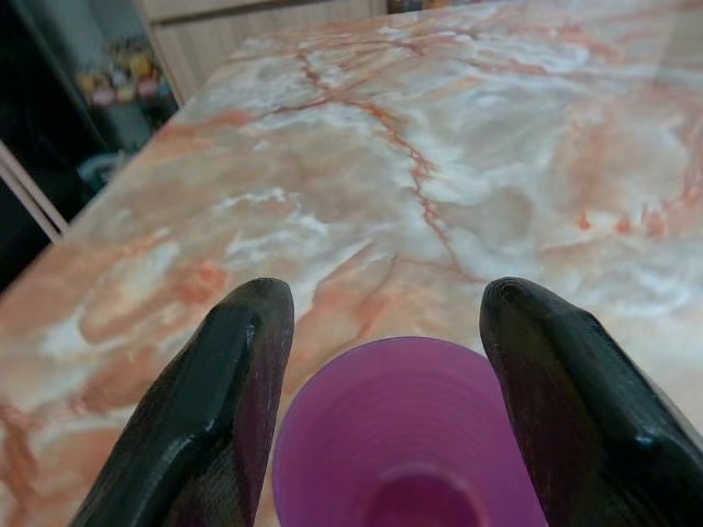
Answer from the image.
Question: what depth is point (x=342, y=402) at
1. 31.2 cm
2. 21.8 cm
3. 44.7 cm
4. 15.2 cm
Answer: 4. 15.2 cm

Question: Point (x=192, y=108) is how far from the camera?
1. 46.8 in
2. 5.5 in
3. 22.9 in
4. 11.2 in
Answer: 3. 22.9 in

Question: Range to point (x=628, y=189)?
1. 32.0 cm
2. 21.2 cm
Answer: 1. 32.0 cm

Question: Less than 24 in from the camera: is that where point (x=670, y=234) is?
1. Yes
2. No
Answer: 1. Yes

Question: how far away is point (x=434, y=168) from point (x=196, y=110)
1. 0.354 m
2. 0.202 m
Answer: 1. 0.354 m

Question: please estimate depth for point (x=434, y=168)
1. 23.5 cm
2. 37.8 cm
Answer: 2. 37.8 cm

